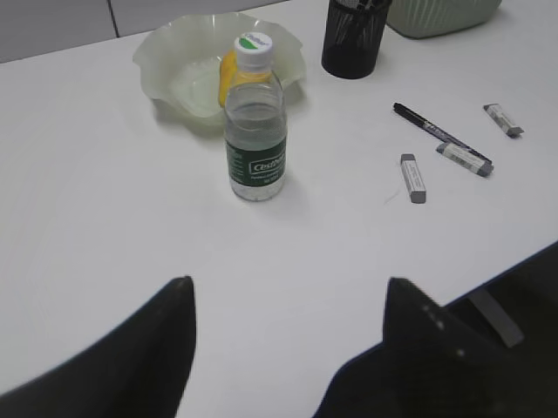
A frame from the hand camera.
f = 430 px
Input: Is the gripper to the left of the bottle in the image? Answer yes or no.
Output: No.
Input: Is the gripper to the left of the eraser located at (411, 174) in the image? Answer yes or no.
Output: Yes.
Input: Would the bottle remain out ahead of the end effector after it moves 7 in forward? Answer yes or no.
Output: Yes.
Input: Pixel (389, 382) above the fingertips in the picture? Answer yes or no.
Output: No.
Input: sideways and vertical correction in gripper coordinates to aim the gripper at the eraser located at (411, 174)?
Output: 5.7 in to the right / 3.0 in down.
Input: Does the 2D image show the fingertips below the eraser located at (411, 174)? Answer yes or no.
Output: Yes.
